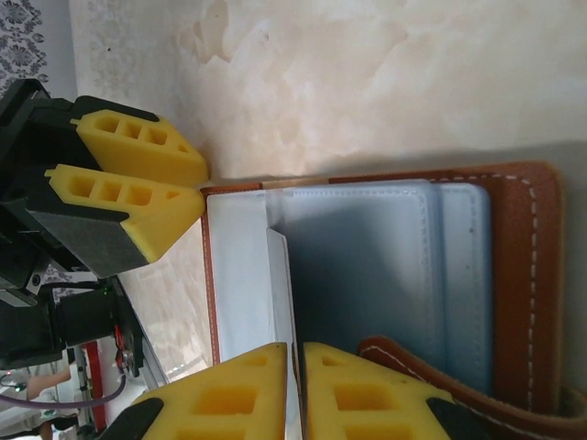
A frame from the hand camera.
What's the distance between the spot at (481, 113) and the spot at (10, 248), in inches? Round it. 7 in.
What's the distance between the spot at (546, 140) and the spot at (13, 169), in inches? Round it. 7 in.
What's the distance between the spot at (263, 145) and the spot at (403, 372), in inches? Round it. 4 in.
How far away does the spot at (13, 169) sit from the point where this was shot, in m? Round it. 0.15 m.
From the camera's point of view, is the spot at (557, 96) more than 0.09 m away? Nope.
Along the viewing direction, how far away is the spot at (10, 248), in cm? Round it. 16 cm.
